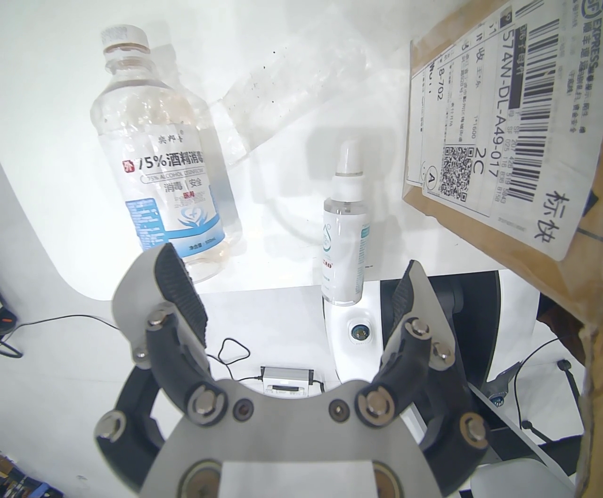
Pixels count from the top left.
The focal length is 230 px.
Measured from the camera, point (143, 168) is 14.3 cm away.
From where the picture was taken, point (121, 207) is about 22.0 cm away.
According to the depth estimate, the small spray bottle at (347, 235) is 17.9 cm from the camera.
